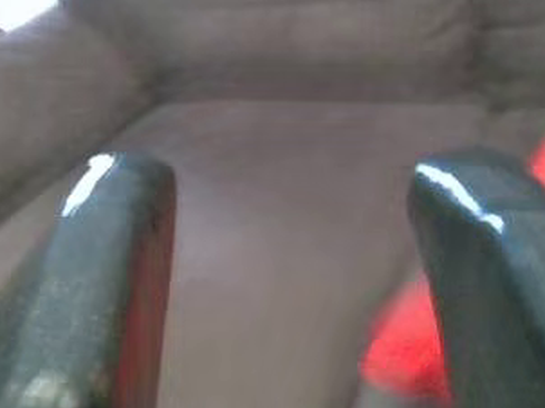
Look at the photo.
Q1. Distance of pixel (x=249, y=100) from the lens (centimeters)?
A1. Approximately 89.5 cm.

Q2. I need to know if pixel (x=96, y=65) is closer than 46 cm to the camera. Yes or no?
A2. No.

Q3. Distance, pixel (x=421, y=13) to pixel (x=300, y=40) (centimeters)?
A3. Approximately 14.2 cm.

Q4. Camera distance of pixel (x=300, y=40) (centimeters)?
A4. Approximately 85.3 cm.

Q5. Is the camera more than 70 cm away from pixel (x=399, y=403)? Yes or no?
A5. No.

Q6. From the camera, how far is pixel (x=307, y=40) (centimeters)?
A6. Approximately 85.0 cm.

